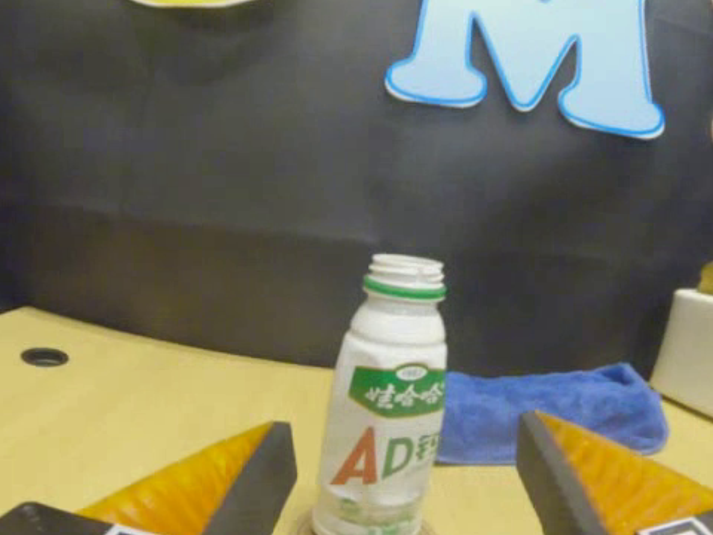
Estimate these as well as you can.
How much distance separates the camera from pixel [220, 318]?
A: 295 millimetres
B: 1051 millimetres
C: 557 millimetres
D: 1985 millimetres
C
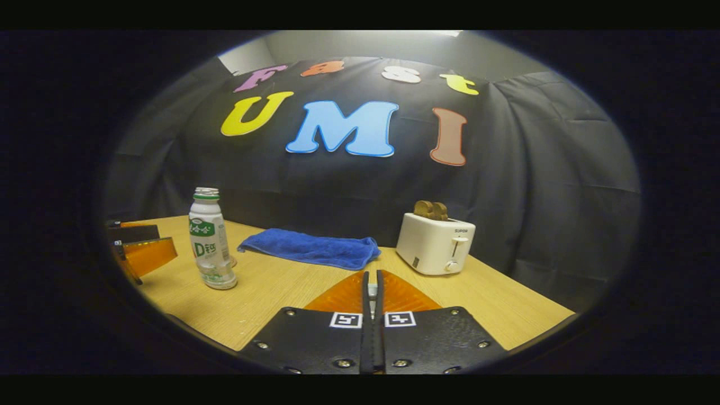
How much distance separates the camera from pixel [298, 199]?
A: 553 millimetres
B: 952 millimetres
A
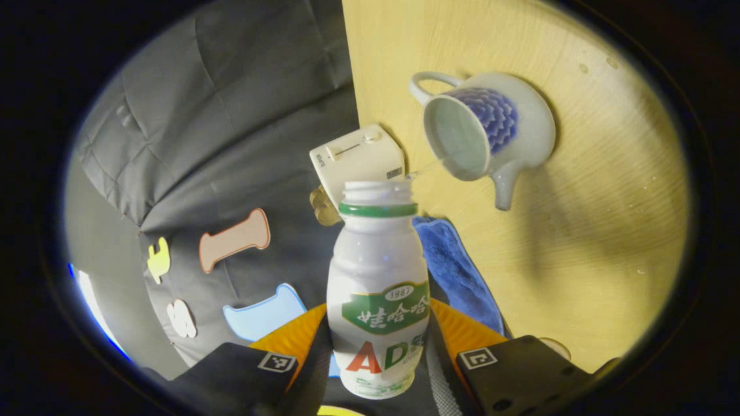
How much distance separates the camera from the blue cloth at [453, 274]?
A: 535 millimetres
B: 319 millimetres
B
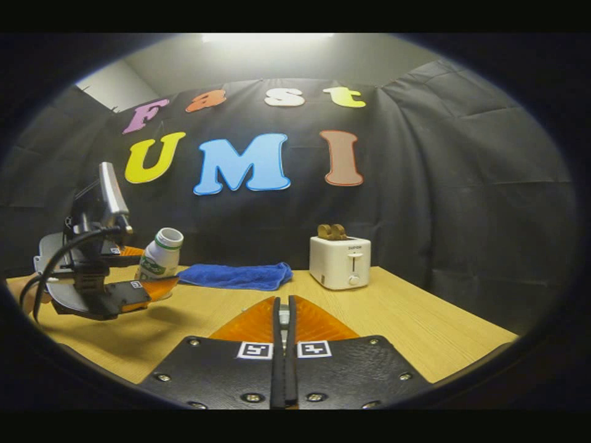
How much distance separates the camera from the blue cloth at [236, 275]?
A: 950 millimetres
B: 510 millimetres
B
